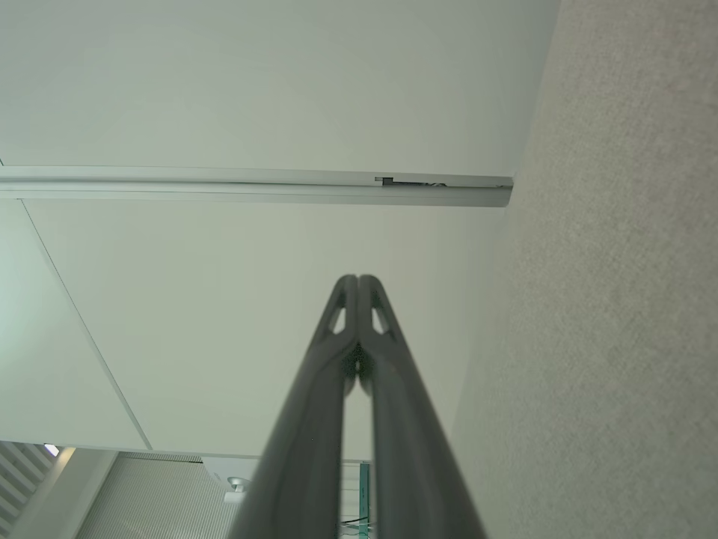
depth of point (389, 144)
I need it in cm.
about 66.4 centimetres
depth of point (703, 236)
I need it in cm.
about 14.8 centimetres
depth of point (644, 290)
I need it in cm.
about 18.1 centimetres
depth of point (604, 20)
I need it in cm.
about 22.0 centimetres
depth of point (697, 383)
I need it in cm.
about 15.0 centimetres
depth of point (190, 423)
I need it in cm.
about 122.8 centimetres
